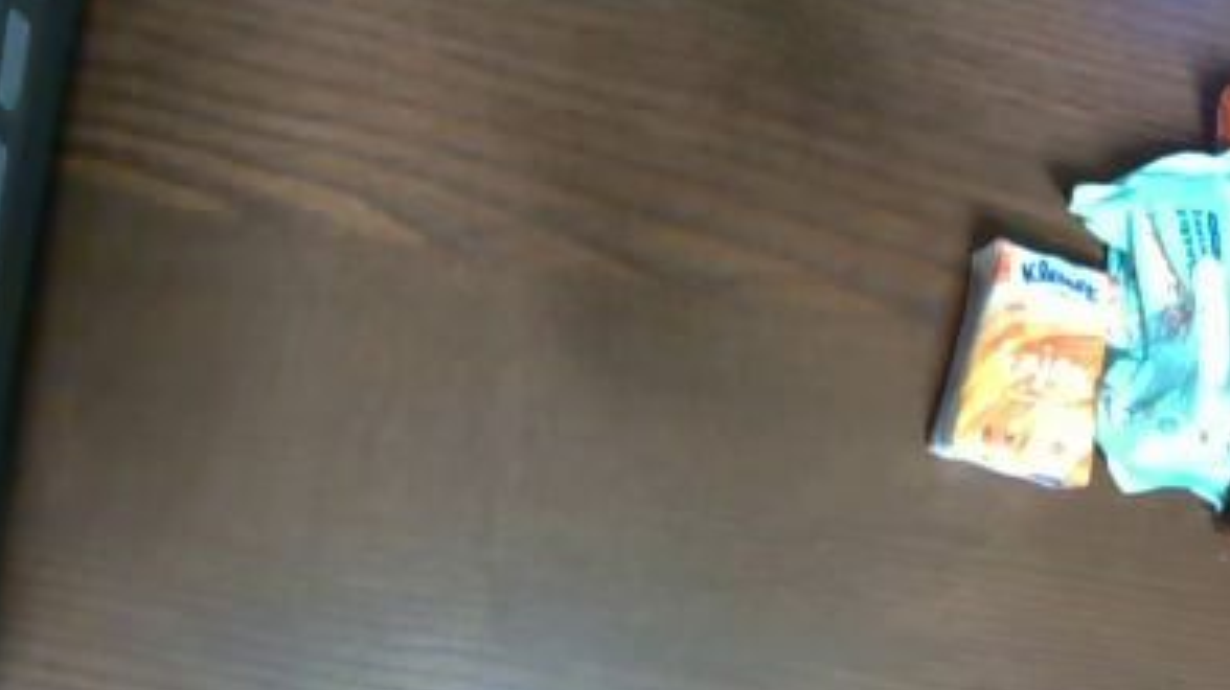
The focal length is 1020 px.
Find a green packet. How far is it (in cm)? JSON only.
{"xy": [1184, 217], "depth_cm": 33.5}
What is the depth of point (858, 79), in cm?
36.5
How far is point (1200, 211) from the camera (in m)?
0.336
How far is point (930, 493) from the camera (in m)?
0.360
